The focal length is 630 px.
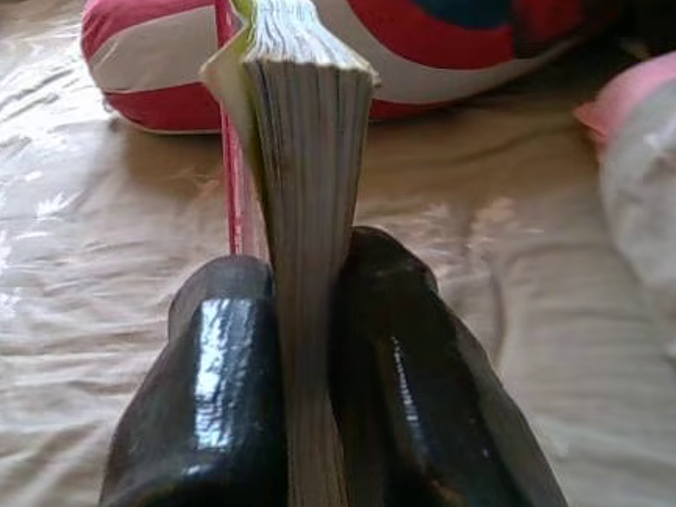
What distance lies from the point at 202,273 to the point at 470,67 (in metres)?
0.636

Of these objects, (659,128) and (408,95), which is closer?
(659,128)

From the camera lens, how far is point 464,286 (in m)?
0.546

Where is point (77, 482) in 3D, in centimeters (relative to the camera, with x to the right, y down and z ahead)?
(-19.4, 17.0, 43.9)

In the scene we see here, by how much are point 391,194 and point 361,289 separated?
1.906 feet

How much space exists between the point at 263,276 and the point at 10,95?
109.6 centimetres

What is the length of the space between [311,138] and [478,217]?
55.1cm

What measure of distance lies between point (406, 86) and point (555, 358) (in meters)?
0.341

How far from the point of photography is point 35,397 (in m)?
0.508

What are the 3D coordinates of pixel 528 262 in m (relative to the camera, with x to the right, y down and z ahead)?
(0.164, 0.009, 0.555)

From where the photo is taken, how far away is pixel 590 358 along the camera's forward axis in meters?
0.467

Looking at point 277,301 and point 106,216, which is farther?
point 106,216

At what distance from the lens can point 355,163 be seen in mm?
81

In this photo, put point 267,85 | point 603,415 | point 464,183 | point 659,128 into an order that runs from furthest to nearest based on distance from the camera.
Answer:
1. point 464,183
2. point 659,128
3. point 603,415
4. point 267,85

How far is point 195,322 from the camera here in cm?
7.0

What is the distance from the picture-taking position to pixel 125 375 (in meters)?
0.515

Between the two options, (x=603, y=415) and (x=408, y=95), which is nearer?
(x=603, y=415)

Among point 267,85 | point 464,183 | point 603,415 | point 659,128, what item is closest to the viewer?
point 267,85

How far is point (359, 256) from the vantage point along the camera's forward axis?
84 millimetres

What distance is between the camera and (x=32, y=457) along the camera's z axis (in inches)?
18.11

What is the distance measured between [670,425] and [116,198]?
605 millimetres

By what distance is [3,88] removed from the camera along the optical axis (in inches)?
40.58

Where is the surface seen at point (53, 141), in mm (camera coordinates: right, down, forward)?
(-407, -160, 862)
